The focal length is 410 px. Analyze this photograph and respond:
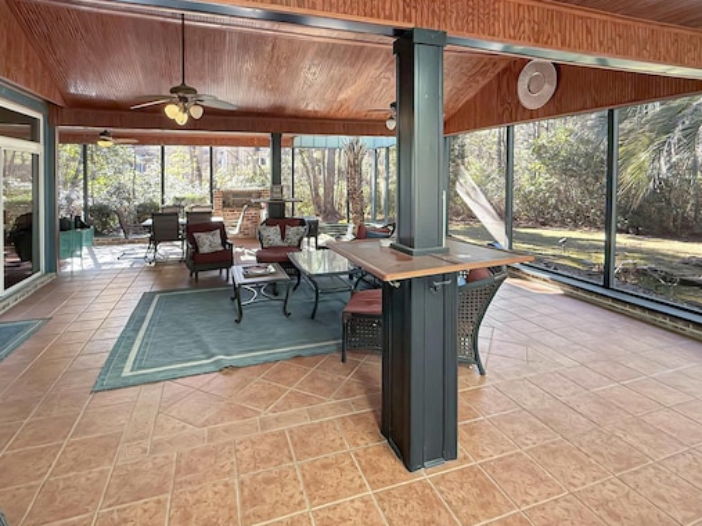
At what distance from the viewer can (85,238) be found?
833 centimetres

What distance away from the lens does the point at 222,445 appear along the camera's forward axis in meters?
2.28

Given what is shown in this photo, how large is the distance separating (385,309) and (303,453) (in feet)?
2.87

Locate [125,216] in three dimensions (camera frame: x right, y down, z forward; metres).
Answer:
(-5.70, -1.18, 10.28)

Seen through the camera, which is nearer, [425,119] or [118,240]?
[425,119]

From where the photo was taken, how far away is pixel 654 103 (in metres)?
4.11

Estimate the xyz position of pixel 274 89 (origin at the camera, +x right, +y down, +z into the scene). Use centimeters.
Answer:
(-114, -260, 605)

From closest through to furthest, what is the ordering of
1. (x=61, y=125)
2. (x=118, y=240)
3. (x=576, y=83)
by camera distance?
(x=576, y=83)
(x=61, y=125)
(x=118, y=240)

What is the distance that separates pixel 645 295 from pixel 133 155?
1117 centimetres

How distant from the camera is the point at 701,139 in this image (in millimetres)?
3868

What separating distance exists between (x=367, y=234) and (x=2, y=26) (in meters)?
4.52

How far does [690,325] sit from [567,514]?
3072 mm

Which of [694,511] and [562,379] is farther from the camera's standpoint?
[562,379]

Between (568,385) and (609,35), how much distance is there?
7.49 feet

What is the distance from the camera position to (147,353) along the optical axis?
3.43 meters

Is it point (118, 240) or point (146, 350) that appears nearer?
point (146, 350)

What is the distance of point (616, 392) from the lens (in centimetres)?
285

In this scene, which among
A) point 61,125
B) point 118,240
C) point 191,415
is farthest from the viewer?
point 118,240

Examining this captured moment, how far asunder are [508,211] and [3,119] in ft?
22.3

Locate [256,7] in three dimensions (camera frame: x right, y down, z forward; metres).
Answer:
(-0.41, -1.10, 1.74)

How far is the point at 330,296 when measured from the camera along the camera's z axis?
5198mm

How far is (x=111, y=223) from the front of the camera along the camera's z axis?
10229 millimetres

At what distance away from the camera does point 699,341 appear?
3.79 meters
